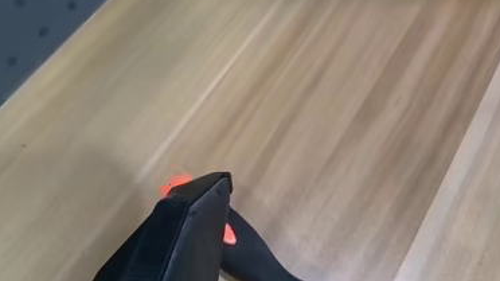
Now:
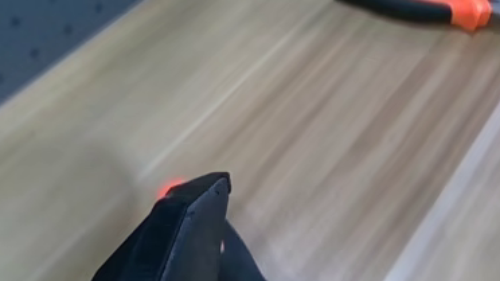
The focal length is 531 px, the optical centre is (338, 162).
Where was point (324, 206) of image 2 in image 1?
[336, 182]
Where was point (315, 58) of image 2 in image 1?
[306, 27]
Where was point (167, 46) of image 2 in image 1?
[150, 35]
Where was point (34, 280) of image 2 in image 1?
out of view
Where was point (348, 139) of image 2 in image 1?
[352, 108]
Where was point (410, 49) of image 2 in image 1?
[405, 4]
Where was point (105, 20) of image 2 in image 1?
[81, 16]
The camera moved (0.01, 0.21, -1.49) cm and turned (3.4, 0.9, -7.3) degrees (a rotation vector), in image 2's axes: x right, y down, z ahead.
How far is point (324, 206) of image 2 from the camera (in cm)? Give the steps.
Match in image 1: (336, 182)
Lens distortion: small
Without the rotation = (336, 182) rotated by (-3.4, -0.9, 7.3) degrees = (323, 213)
Disparity in y = 213 - 206 = 7 px, too small to triangulate
Depth by eye ≈ 27.9 cm
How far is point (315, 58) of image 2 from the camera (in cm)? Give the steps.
Match in image 1: (306, 27)
Lens distortion: small
Without the rotation = (306, 27) rotated by (-3.4, -0.9, 7.3) degrees = (313, 56)
Disparity in x = 313 - 315 = -2 px, too small to triangulate
Depth by eye ≈ 33.4 cm
